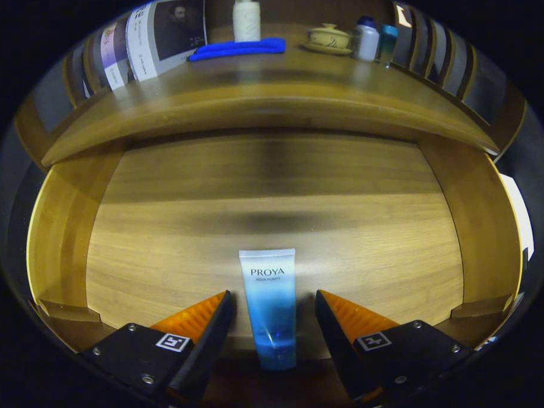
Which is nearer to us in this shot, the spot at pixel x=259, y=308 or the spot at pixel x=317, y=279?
spot at pixel x=259, y=308

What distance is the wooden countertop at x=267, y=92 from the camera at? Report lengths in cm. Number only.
10.0

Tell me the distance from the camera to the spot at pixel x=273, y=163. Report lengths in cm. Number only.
22.2

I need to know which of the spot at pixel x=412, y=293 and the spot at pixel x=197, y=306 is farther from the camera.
spot at pixel x=412, y=293

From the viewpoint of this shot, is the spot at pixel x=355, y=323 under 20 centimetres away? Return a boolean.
true

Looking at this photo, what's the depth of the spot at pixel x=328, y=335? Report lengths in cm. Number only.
9.6

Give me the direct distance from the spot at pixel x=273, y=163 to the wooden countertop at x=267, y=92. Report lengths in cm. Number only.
12.5

